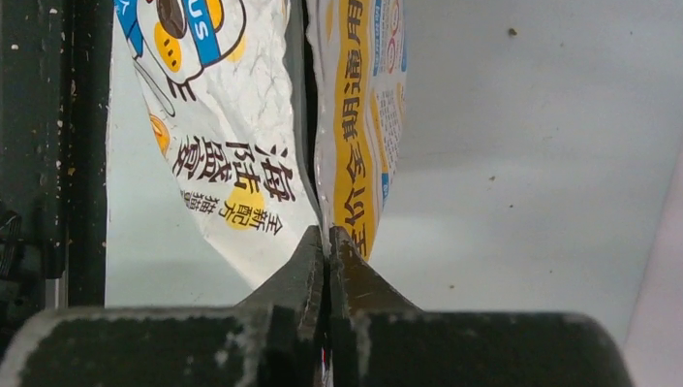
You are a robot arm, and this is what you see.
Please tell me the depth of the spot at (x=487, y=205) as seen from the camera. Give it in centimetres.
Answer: 48.9
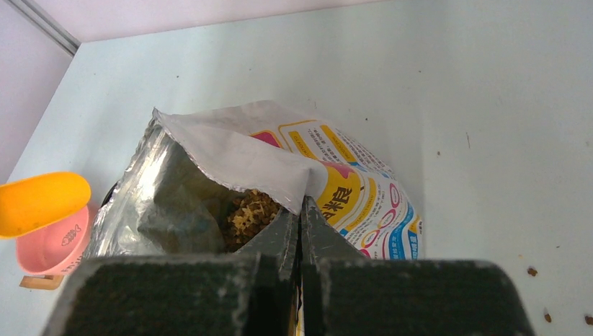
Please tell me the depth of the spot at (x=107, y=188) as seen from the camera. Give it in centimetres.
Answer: 55.9
